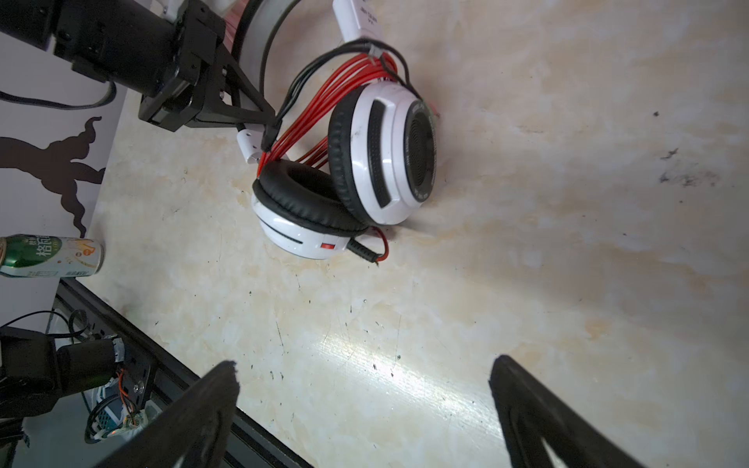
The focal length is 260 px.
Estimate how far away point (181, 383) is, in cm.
35.0
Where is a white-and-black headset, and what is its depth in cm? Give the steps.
Pixel: (313, 208)
Edges: (280, 247), (432, 116)
Size in the image = √((432 − 280)² + (247 − 116)²) = 201 px
Physical size ≈ 13.5 cm
Distance from the camera = focal length × physical size / size in the image = 260 × 13.5 / 201 = 17.5 cm
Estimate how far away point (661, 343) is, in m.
0.163
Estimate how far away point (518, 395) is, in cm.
7.9
